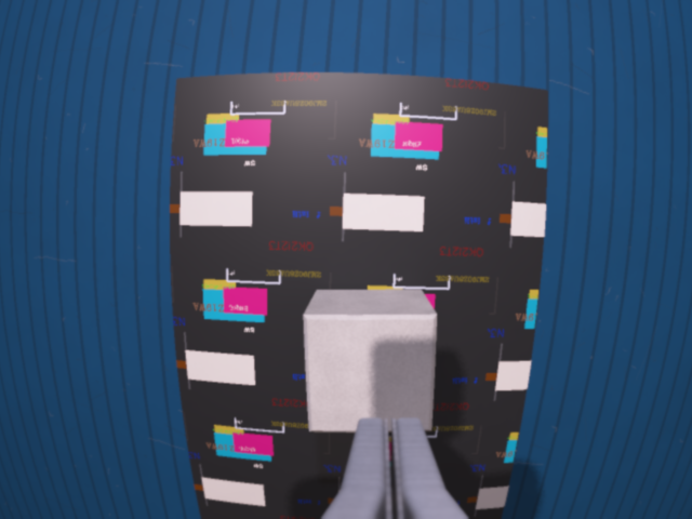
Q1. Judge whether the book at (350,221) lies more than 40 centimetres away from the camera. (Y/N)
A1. N.

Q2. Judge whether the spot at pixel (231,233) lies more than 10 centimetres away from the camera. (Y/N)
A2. Y.

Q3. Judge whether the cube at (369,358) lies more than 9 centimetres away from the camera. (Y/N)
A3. Y.

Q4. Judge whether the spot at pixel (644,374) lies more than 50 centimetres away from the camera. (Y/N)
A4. N.

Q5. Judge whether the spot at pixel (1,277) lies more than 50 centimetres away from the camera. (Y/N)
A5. N.

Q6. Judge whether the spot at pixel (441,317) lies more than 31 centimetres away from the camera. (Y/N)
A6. N.

